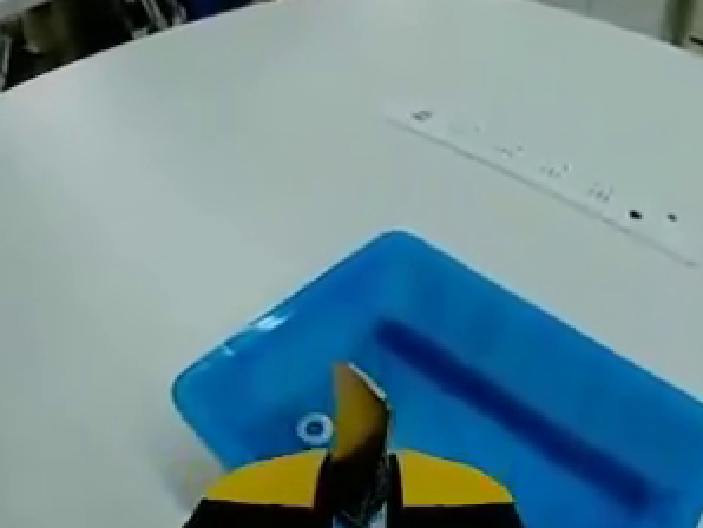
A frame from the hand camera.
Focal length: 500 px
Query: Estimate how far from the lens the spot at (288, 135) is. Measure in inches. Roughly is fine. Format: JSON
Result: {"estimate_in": 15}
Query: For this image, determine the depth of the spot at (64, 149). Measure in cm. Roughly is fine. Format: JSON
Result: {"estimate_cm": 39}
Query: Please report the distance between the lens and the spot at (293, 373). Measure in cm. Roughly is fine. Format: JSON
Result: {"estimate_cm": 21}
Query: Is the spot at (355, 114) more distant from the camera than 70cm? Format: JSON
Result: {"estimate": false}
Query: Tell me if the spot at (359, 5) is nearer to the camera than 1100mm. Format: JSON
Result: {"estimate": true}
